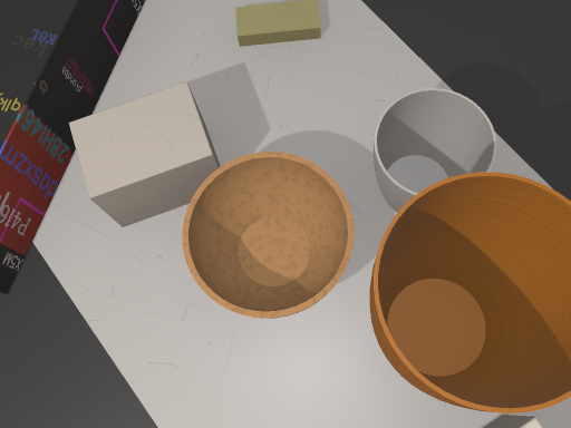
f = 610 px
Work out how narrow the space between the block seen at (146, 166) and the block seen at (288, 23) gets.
~61mm
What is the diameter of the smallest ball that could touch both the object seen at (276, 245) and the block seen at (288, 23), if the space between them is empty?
~103mm
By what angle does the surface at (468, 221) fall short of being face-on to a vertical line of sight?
~84°
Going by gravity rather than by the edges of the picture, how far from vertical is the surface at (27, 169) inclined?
~0°
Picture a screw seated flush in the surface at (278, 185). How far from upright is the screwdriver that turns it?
~61°
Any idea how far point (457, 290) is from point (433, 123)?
~96mm
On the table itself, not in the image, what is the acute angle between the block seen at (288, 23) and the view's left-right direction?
~4°
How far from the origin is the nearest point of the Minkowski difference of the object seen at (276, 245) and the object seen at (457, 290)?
~18mm
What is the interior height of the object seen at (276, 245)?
~42mm
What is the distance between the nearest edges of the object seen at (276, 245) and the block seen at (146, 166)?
~4mm
